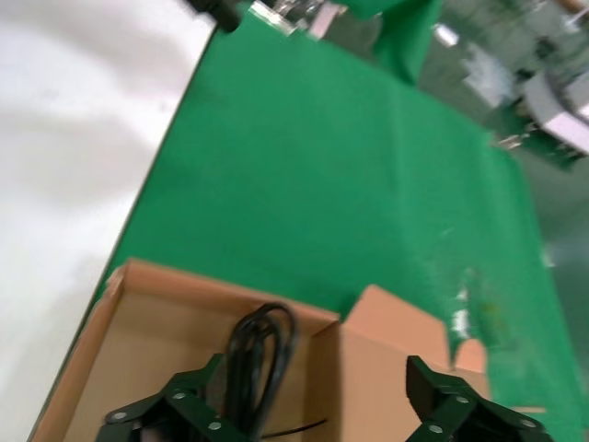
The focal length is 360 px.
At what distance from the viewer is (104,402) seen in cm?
24.9

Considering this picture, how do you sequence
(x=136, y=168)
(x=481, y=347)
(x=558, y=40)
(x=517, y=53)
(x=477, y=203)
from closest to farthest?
(x=136, y=168), (x=481, y=347), (x=477, y=203), (x=517, y=53), (x=558, y=40)

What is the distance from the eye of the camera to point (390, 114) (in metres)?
0.578

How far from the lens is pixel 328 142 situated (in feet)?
1.584

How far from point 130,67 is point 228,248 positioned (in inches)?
9.30

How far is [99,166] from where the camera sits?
328mm

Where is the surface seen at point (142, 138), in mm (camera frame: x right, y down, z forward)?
(-156, -86, 363)

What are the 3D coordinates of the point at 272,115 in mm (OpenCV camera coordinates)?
(-30, -138, 462)

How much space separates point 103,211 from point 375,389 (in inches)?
10.92

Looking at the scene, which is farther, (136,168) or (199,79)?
(199,79)

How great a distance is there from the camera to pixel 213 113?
42.2 cm

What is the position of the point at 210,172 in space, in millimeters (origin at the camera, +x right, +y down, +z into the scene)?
(-91, -54, 382)

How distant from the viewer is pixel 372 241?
433mm

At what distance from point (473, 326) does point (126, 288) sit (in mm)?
392

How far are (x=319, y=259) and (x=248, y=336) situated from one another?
0.419ft

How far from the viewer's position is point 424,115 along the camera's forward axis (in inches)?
24.50

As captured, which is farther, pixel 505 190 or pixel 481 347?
pixel 505 190

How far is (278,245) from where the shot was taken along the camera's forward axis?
37.5 centimetres

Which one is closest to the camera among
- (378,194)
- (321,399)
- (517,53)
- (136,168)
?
(321,399)

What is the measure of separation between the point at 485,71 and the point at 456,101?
0.738m

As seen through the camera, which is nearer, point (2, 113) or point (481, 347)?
point (2, 113)

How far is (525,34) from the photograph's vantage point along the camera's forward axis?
3.518 m

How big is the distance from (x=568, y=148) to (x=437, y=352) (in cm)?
294.0
